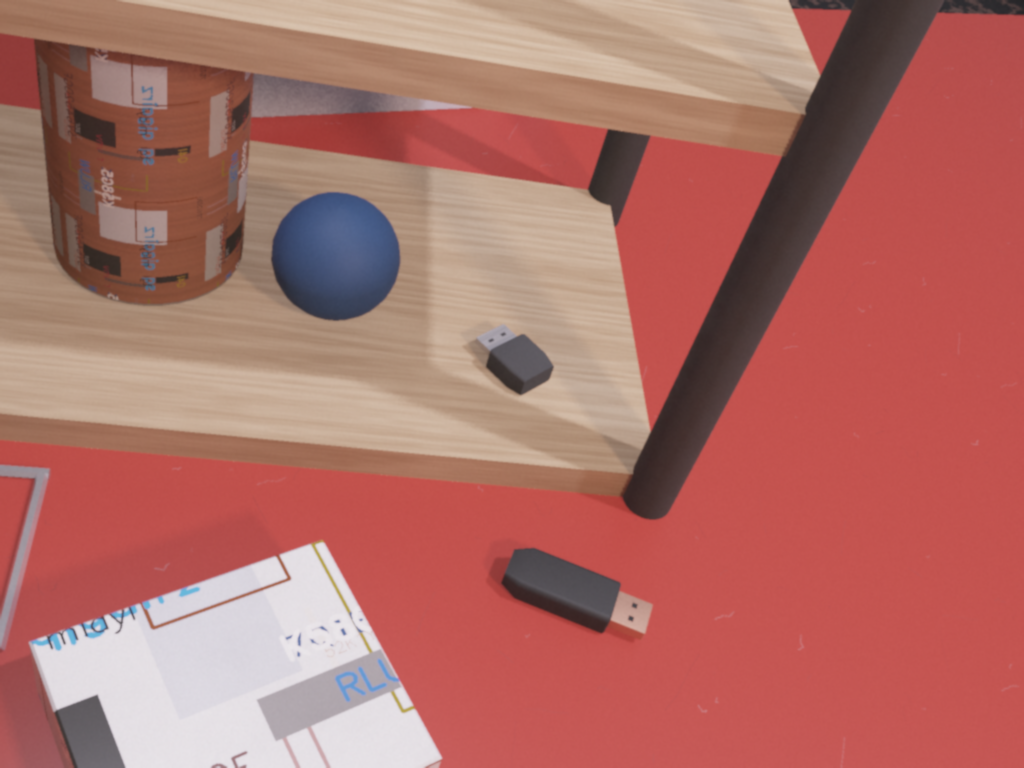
The camera sees pixel (606, 324) at a depth of 448 millimeters.
Along the camera's viewing axis, pixel (306, 14) is 271 millimeters out.
The scene depth at pixel (289, 406) is 385 millimeters.
Of pixel (229, 577) and the ball seen at (335, 256), the camera is farther from the ball seen at (335, 256).
Comparing how far the plug seen at (574, 593) and pixel (316, 649) are from the camera, the nearer is pixel (316, 649).
In this image, the depth of pixel (360, 671) is roughly 308 millimeters.
Measured from the camera, pixel (343, 315) is 399 millimeters away.
In the real scene, the plug seen at (574, 593) and the ball seen at (335, 256) are separated by 137 millimeters, point to point.
